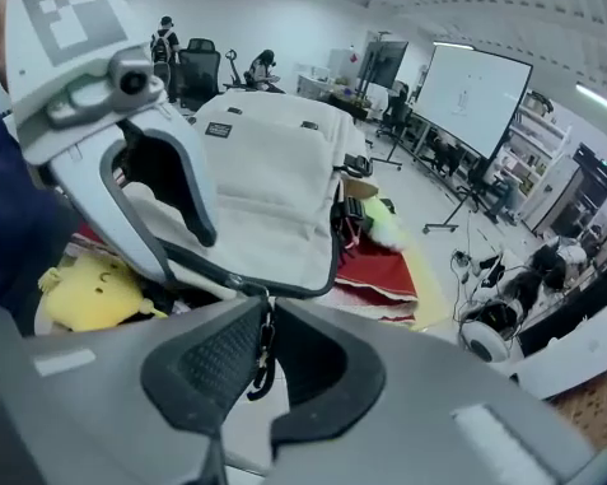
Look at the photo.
Q1. I'd like the distance from the camera to pixel 274,101.
(A) 64 centimetres (B) 17 centimetres (C) 33 centimetres
A1. C

Q2. Is pixel 313,260 more remote from the camera than pixel 344,88?
(A) No (B) Yes
A2. A

Q3. Measure the straight-line distance from pixel 412,232 to pixel 320,106.
(A) 181 centimetres (B) 321 centimetres
A3. A

Q4. Tell me how far into the scene pixel 320,106 sits, measured from the camera.
(A) 33 centimetres (B) 59 centimetres
A4. A

Q5. Depth estimate for pixel 246,233, please.
(A) 12 centimetres (B) 22 centimetres
A5. B

Q6. camera to pixel 322,37 distance pls
(A) 258 centimetres (B) 1117 centimetres (C) 420 centimetres (D) 685 centimetres
A6. A

Q7. What's the spatial distance between pixel 344,88 and pixel 313,260?
(A) 95 centimetres (B) 545 centimetres (C) 304 centimetres (D) 170 centimetres
A7. C

Q8. In this picture, how far from the camera is pixel 412,232?
(A) 107 centimetres (B) 181 centimetres
A8. B

